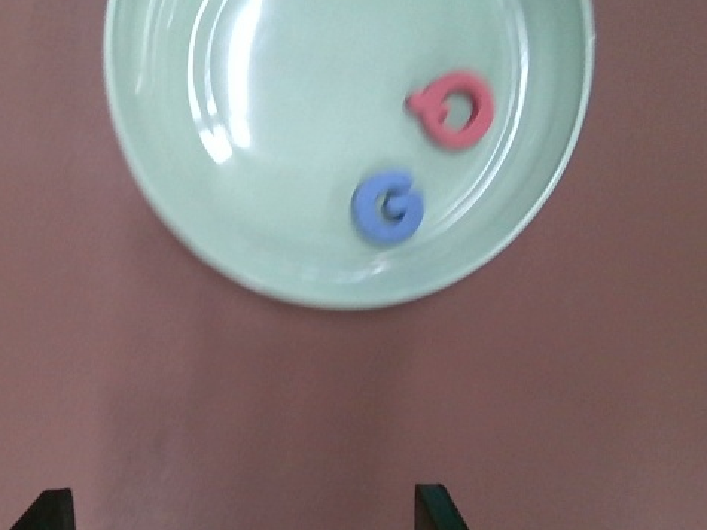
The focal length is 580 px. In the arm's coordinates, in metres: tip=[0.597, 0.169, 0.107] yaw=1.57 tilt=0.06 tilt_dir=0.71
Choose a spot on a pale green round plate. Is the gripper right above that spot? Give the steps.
Pale green round plate: pixel (349, 118)
Where the gripper would land: (249, 374)
Offset right in the picture ≈ 0.047 m
Offset up in the picture ≈ 0.118 m
Picture right, in the arm's axes = (cos(yaw), sin(yaw)) = (cos(1.57), sin(1.57)) = (0.001, 1.000)
Picture up, in the arm's axes = (-sin(yaw), cos(yaw)) = (-1.000, 0.001)
Move = offset right × picture right + offset up × picture up = 0.047 × (0.001, 1.000) + 0.118 × (-1.000, 0.001) = (-0.118, 0.047) m
New position = tip + move = (0.597, 0.169) + (-0.118, 0.047) = (0.479, 0.216) m
Distance to move = √((-0.118)² + 0.047²) = 0.127 m
Lined up (within 0.02 m)? 0.127 ≥ 0.02, so no
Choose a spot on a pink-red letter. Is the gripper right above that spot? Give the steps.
Pink-red letter: pixel (454, 109)
Where the gripper would land: (249, 374)
Offset right in the picture ≈ 0.095 m
Offset up in the picture ≈ 0.121 m
Picture right, in the arm's axes = (cos(yaw), sin(yaw)) = (cos(1.57), sin(1.57)) = (0.001, 1.000)
Picture up, in the arm's axes = (-sin(yaw), cos(yaw)) = (-1.000, 0.001)
Move = offset right × picture right + offset up × picture up = 0.095 × (0.001, 1.000) + 0.121 × (-1.000, 0.001) = (-0.121, 0.095) m
New position = tip + move = (0.597, 0.169) + (-0.121, 0.095) = (0.476, 0.264) m
Distance to move = √((-0.121)² + 0.095²) = 0.154 m
Lined up (within 0.02 m)? 0.154 ≥ 0.02, so no
